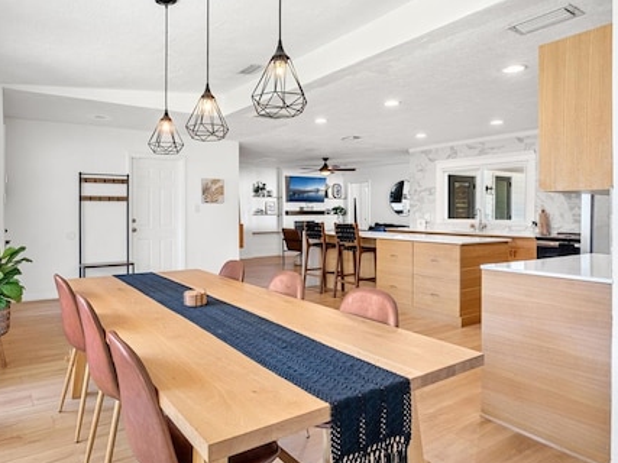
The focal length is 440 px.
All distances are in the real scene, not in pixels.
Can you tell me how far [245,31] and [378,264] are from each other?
3.44 metres

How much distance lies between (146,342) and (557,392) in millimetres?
2125

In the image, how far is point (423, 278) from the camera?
5123 millimetres

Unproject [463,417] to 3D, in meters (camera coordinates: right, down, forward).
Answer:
(0.91, 1.11, 2.79)

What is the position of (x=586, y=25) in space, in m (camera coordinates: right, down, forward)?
(1.79, -1.35, 3.01)

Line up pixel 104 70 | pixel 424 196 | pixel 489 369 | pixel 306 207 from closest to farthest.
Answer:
pixel 489 369 < pixel 104 70 < pixel 424 196 < pixel 306 207

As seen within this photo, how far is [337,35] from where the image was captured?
3.35 meters

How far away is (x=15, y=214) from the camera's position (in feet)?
16.7

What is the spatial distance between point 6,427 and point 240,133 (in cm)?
471

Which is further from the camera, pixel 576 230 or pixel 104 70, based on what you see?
pixel 576 230

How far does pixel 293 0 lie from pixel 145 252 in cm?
452

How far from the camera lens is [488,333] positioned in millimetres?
2785

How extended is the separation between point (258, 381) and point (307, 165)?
9.77 meters

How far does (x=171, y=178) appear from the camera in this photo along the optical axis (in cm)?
638

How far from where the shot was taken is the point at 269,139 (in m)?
6.88

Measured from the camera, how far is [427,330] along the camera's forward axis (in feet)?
14.9

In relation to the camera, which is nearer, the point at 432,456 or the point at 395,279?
the point at 432,456

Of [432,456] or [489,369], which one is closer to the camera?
[432,456]

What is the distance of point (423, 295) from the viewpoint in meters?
5.13

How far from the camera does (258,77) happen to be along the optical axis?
14.1 feet

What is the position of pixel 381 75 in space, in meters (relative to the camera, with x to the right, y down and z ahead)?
(0.61, -1.35, 3.81)

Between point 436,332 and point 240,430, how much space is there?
12.4 feet

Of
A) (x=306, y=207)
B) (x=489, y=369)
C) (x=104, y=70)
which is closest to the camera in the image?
(x=489, y=369)
